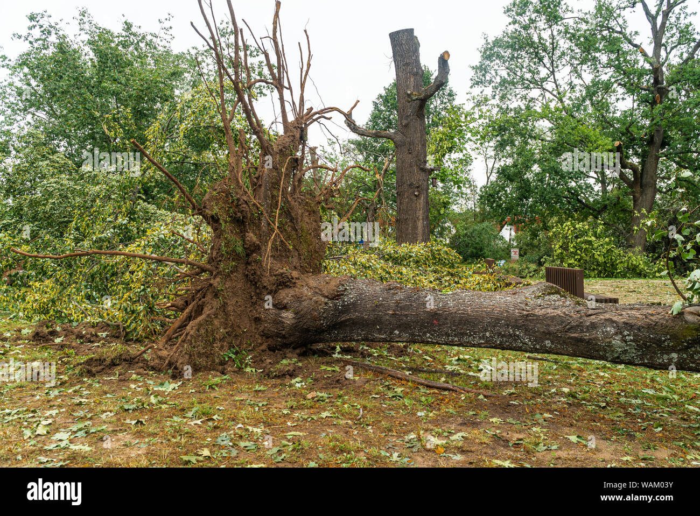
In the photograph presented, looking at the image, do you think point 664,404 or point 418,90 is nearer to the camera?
point 664,404

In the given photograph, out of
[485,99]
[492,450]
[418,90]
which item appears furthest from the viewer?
[485,99]

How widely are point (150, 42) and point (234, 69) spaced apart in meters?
15.2

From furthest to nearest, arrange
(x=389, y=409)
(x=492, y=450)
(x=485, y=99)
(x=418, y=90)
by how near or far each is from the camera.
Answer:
(x=485, y=99) → (x=418, y=90) → (x=389, y=409) → (x=492, y=450)

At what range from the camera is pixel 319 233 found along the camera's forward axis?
256 inches

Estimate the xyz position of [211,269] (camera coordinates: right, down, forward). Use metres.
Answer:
(-1.62, 0.14, 5.58)

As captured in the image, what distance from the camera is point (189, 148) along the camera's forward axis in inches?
505

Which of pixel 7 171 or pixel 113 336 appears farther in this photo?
pixel 7 171

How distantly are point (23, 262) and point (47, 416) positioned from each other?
389 cm

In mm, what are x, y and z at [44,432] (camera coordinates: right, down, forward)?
(-2239, 1280, 3498)

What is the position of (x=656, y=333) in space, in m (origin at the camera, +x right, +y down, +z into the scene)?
(2.58, 0.63, 4.00)

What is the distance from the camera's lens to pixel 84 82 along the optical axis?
15.6 metres

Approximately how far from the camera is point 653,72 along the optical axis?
18.5 meters

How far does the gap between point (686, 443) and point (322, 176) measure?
636 centimetres

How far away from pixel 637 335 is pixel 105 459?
13.8ft

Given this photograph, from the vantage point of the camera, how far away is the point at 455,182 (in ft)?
42.5

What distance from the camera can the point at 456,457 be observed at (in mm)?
3277

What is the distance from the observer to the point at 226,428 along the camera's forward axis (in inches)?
144

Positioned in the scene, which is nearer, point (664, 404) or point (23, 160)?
point (664, 404)

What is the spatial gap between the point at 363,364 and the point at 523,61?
21657mm

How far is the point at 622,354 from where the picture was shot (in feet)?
13.5

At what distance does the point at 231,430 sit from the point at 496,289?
475 centimetres

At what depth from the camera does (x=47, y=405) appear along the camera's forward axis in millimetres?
4105
